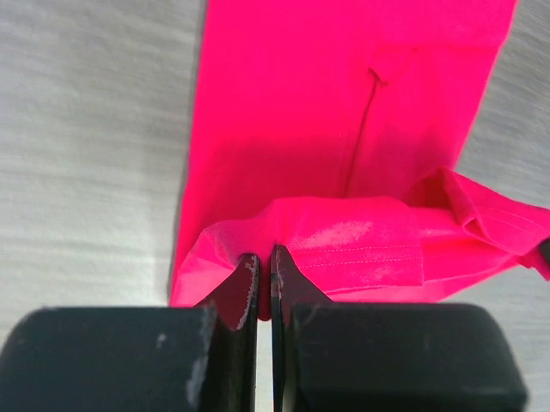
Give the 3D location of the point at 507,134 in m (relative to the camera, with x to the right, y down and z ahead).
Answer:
(0.218, -0.069, 0.315)

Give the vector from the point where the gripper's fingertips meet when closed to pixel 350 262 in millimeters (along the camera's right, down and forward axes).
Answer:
(40, 9, 17)

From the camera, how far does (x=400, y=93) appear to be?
0.258 meters

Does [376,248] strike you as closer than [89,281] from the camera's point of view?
Yes

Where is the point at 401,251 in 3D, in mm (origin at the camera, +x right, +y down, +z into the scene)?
(65, 22, 173)

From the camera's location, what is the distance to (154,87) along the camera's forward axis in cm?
21.0

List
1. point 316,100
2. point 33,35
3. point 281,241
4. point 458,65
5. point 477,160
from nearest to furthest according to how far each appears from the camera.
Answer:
point 281,241, point 33,35, point 316,100, point 458,65, point 477,160

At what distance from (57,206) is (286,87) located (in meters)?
0.170

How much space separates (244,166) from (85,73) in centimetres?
11.2

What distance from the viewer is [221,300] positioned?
0.084m

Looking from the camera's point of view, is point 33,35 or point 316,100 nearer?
point 33,35

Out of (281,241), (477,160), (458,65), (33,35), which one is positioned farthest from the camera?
(477,160)

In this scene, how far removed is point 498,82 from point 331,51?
0.551ft

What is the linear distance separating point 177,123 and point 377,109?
14.8cm

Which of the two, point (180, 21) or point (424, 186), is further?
point (424, 186)

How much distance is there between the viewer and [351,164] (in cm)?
26.8

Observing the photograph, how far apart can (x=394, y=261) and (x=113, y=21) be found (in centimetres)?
20.5

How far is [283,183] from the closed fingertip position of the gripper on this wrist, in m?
0.113

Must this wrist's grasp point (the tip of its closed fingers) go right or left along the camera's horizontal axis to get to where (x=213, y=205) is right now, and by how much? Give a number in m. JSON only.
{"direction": "left", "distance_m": 0.042}

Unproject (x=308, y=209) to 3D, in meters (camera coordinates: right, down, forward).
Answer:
(0.016, 0.001, 0.165)

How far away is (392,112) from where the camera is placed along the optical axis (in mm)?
263

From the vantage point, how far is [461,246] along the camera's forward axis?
0.654 feet

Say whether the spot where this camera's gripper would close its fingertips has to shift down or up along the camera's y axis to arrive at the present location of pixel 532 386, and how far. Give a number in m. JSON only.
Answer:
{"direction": "down", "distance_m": 0.253}

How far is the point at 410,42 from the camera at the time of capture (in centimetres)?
24.2

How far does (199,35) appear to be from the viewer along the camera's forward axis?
0.208 meters

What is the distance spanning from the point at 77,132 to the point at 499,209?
261 millimetres

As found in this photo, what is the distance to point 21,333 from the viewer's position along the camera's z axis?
33 millimetres
